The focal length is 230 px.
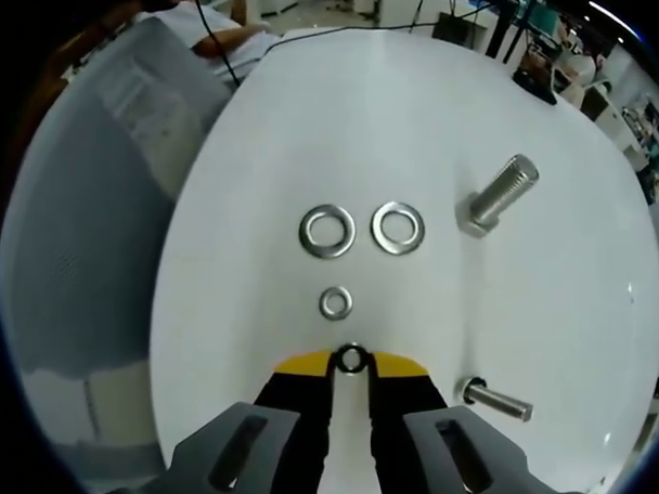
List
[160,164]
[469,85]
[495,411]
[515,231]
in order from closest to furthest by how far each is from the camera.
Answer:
1. [495,411]
2. [515,231]
3. [160,164]
4. [469,85]

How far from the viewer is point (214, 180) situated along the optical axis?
162 mm

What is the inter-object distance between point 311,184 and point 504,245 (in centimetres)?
14.7

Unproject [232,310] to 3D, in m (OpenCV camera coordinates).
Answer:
(-0.060, 0.039, 0.130)

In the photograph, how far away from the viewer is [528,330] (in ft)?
0.363

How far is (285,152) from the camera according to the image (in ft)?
0.544

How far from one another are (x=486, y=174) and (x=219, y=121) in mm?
252

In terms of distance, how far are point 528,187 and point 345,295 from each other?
120 millimetres

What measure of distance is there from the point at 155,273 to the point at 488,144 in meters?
0.319

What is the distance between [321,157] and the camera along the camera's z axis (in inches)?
6.37

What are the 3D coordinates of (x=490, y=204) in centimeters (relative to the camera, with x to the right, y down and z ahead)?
(9.5, -2.6, 11.1)

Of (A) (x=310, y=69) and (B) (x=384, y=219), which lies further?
(A) (x=310, y=69)

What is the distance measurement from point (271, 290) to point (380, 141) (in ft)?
0.447

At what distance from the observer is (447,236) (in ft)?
0.449

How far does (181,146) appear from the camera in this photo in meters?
0.185

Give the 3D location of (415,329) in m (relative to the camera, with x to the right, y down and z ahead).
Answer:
(0.049, 0.048, 0.120)

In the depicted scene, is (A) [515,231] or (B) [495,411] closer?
(B) [495,411]

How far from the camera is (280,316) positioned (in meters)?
0.127

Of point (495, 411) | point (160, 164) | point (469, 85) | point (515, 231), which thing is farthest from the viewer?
point (469, 85)

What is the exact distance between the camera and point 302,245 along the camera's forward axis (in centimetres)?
14.0

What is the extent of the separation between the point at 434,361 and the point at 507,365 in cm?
6.1

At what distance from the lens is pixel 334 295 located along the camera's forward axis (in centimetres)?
13.0

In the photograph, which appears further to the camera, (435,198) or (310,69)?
(310,69)
